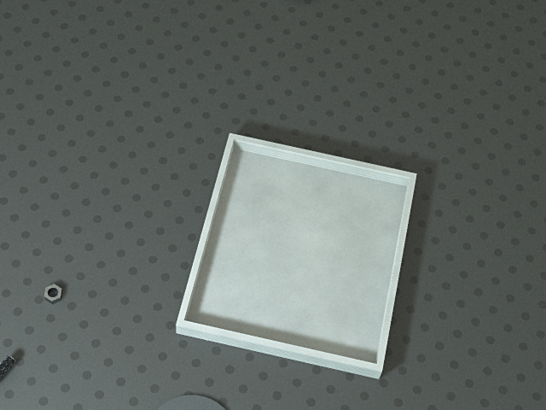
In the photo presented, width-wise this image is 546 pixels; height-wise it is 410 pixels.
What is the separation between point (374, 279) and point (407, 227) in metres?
0.06

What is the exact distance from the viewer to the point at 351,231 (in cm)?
113.4

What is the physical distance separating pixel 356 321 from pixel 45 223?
1.084 feet

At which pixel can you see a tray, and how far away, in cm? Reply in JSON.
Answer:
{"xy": [299, 256], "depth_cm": 111.7}

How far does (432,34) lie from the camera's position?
1269 millimetres

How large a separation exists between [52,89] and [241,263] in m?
0.29

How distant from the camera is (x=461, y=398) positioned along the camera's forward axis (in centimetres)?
105.8

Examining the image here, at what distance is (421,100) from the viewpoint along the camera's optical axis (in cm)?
122.3

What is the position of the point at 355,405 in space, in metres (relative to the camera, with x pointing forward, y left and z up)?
(1.048, -0.079, -0.191)

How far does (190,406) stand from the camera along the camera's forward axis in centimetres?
103.3

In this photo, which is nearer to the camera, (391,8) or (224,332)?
(224,332)

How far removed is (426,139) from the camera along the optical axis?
1198 millimetres

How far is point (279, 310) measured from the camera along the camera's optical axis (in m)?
1.09

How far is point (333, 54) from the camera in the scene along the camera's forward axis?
1246mm

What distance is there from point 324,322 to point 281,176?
17.0 centimetres

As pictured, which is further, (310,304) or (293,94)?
(293,94)

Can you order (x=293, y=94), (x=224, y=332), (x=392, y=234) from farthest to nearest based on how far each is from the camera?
(x=293, y=94) > (x=392, y=234) > (x=224, y=332)

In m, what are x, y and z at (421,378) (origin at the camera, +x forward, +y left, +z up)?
(1.065, -0.144, -0.168)
